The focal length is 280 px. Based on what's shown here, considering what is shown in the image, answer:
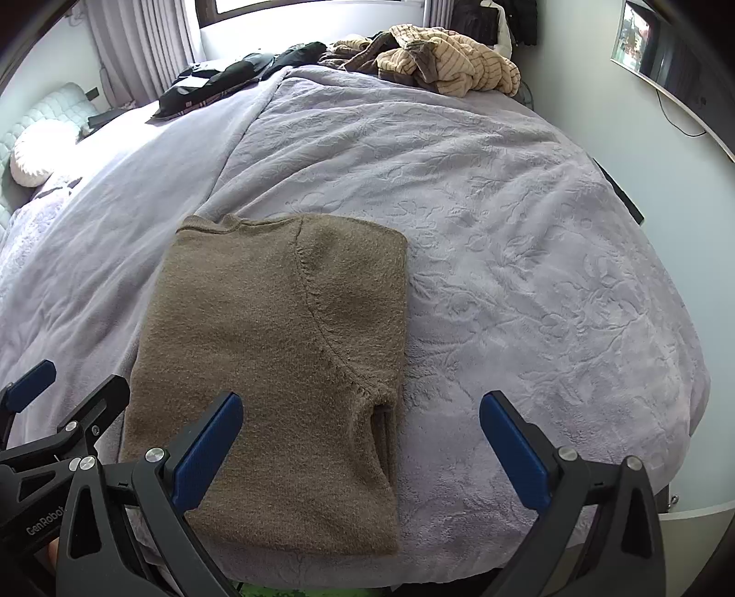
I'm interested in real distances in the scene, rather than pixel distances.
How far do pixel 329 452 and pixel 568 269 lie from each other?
298 millimetres

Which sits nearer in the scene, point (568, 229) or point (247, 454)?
point (247, 454)

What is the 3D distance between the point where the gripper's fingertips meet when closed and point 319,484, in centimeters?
6.6

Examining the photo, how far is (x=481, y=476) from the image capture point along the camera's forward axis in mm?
153

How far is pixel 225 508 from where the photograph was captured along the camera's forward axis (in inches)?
4.82

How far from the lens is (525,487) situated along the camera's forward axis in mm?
64

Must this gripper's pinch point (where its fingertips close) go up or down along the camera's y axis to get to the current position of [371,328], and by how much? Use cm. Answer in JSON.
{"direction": "up", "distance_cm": 2.6}

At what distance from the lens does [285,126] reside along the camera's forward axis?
402 millimetres

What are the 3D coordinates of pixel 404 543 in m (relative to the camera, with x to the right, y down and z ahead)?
(0.028, 0.142, 0.130)

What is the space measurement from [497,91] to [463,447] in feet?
2.607

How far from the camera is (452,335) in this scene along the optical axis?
0.217m

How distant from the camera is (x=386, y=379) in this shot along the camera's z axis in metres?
0.175

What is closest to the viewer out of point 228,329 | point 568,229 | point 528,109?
point 228,329

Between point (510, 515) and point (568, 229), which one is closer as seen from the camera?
point (510, 515)

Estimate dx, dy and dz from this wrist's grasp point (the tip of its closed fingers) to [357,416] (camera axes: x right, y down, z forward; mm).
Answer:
(-3, 23, 26)

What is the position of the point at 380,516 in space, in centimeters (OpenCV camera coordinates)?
(1.1, 11.4, 12.8)

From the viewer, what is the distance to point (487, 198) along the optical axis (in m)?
0.304

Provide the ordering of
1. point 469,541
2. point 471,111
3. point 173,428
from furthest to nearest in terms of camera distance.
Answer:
point 471,111, point 173,428, point 469,541

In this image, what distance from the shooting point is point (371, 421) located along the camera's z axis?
0.165 m

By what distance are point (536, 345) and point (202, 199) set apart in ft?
1.405

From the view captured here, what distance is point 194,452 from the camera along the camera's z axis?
0.067m

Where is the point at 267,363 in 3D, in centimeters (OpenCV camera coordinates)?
(-6.1, 3.3, 17.7)

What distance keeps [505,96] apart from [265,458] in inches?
34.55

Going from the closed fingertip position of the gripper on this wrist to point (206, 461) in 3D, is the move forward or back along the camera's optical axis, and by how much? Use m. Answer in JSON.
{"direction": "back", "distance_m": 0.056}

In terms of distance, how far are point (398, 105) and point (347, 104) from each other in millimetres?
109

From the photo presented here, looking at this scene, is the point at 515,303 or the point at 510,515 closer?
the point at 510,515

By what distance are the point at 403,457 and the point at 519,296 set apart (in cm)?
17.4
